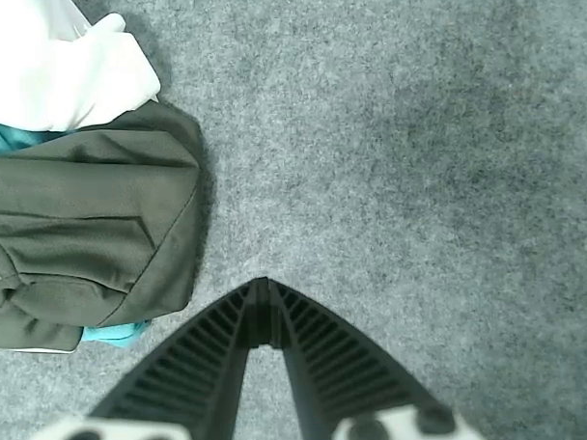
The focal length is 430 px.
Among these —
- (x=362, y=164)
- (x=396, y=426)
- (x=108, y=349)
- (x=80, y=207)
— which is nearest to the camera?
(x=396, y=426)

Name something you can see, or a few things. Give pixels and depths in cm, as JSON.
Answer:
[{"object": "white shirt", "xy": [56, 62], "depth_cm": 19.5}, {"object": "dark olive shirt", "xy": [86, 226], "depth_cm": 20.0}]

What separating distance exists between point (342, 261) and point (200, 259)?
0.076 m

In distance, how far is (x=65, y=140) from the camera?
7.72 inches

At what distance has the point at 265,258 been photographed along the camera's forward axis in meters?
0.230

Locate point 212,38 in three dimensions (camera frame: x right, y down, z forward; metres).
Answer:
(-0.042, -0.094, 0.225)

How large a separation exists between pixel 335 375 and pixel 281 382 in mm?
151

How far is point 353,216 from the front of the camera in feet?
0.735

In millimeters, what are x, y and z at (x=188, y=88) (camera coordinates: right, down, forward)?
(-55, -69, 229)

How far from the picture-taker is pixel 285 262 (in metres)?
0.229

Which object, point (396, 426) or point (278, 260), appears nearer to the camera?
point (396, 426)

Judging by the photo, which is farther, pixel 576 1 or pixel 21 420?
pixel 21 420

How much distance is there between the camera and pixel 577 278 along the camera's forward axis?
0.214 metres

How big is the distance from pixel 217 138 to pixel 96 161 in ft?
0.198

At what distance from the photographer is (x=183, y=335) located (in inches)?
4.10

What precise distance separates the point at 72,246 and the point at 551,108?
233mm

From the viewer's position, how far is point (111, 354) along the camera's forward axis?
24.6 centimetres

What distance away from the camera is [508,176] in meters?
0.214
